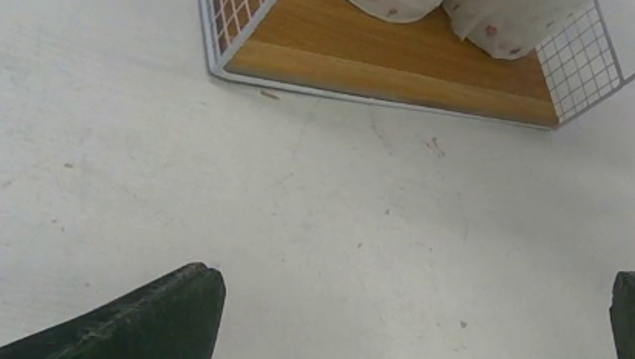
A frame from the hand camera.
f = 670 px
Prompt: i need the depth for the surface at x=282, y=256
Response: Roughly 37.3 cm.

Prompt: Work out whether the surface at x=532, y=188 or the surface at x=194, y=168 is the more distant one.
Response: The surface at x=532, y=188.

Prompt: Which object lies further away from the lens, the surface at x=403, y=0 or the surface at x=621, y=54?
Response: The surface at x=621, y=54.

